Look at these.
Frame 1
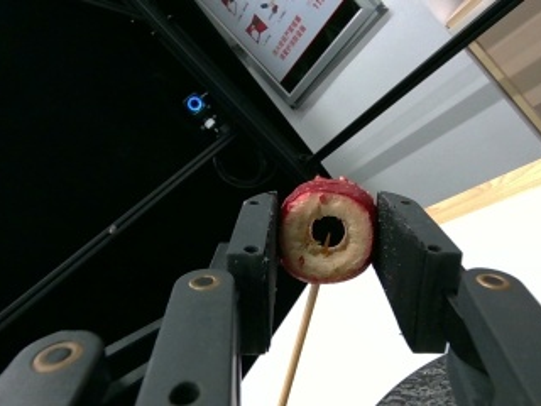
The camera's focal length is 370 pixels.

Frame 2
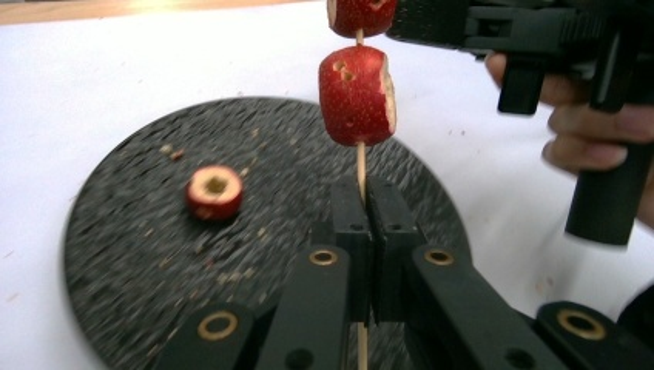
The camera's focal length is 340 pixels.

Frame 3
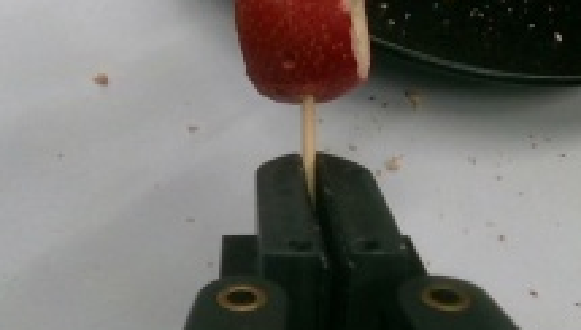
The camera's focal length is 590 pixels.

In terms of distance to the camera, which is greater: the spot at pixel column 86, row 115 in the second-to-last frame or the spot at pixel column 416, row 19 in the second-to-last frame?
The spot at pixel column 86, row 115 in the second-to-last frame.

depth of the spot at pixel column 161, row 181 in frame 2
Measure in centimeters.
About 19 cm.

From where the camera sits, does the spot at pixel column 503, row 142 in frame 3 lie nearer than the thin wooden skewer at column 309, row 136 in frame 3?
No.

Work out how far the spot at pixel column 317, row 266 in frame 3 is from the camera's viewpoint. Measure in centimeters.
About 8 cm.

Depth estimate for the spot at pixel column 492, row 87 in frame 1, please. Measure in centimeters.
About 124 cm.

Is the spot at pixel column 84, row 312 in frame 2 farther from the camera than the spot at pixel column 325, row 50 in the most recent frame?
Yes.

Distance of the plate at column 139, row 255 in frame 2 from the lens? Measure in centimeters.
About 16 cm.

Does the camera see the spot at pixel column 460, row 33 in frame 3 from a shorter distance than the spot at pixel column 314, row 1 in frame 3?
No.

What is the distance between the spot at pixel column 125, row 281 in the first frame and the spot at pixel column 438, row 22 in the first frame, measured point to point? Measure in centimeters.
About 133 cm.

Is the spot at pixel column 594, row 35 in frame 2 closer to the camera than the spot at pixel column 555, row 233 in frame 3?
Yes.

